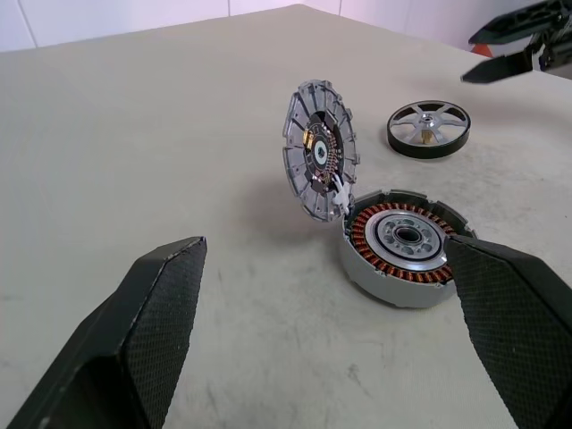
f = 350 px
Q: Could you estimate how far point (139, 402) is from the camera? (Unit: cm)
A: Roughly 6.1 cm.
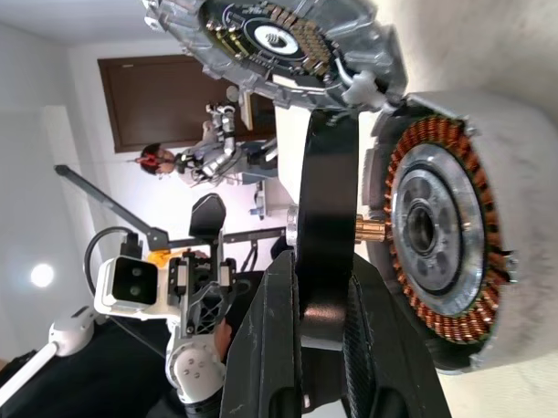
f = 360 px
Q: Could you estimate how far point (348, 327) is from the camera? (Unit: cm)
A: Roughly 7.8 cm.
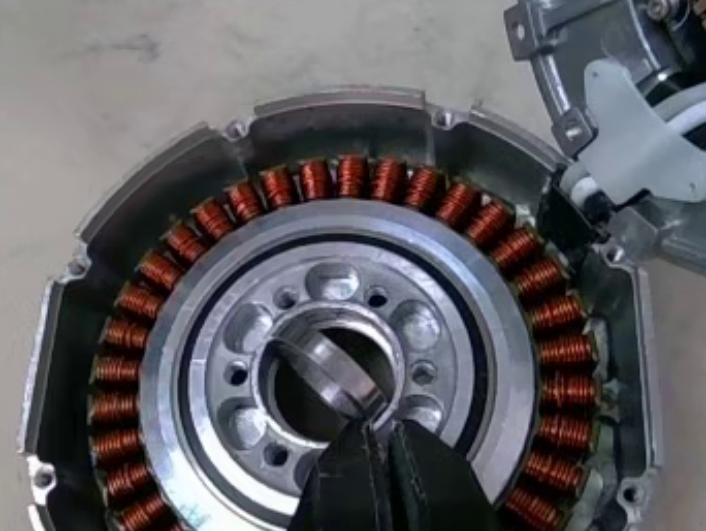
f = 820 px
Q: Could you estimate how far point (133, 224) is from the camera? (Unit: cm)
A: Roughly 13.6 cm.
